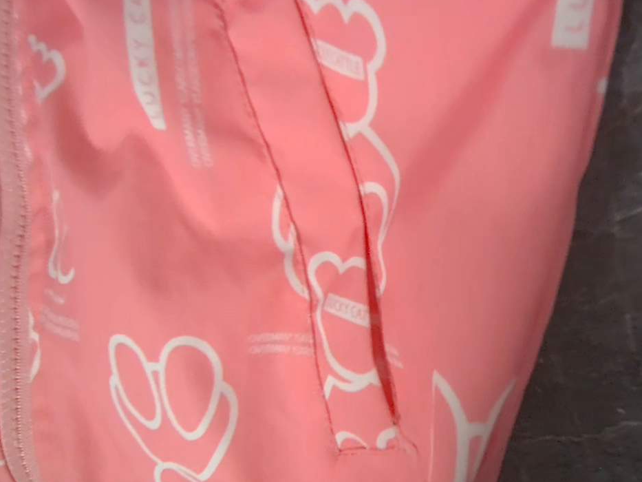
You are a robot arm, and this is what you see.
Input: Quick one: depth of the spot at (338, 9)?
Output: 10 centimetres
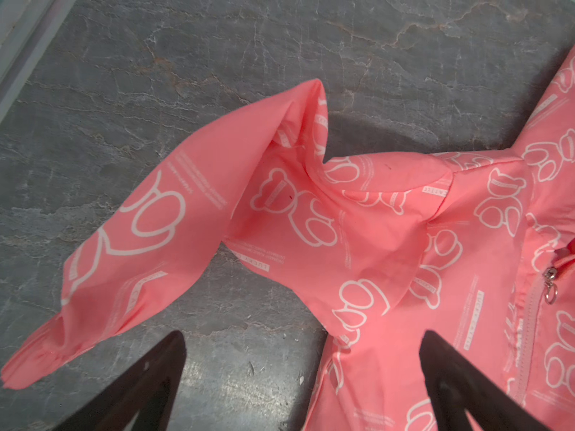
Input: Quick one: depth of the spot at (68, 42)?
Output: 22 centimetres
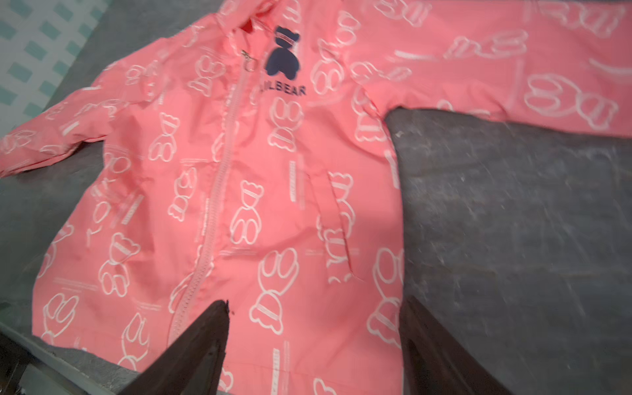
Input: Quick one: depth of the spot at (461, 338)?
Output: 17 centimetres
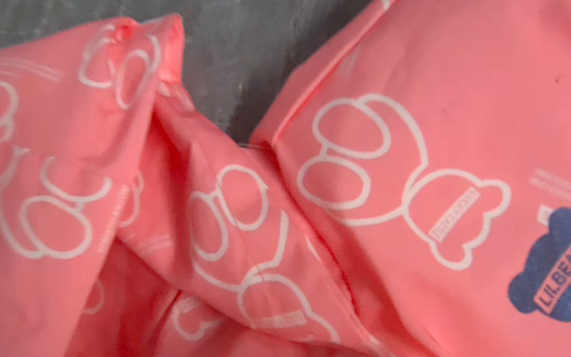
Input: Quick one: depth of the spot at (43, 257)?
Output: 12 centimetres
